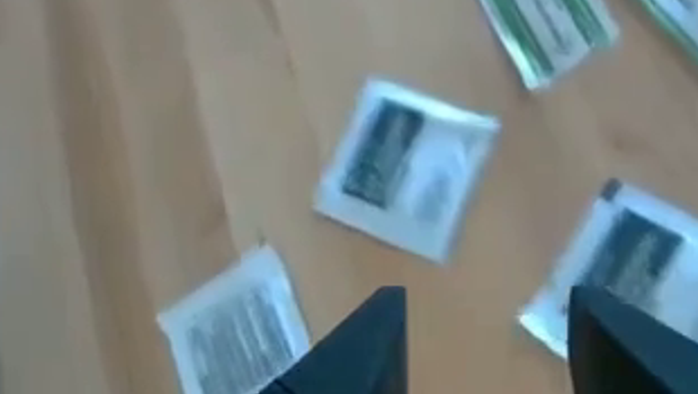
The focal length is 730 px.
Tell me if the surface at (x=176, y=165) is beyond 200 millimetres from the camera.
yes
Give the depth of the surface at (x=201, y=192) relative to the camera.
301 millimetres
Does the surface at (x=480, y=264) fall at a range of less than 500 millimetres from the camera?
yes
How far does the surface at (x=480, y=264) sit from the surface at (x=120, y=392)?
156 millimetres
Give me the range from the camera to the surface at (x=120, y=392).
296 millimetres
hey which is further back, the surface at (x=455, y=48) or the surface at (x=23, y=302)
the surface at (x=23, y=302)
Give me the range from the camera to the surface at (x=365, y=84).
271 millimetres
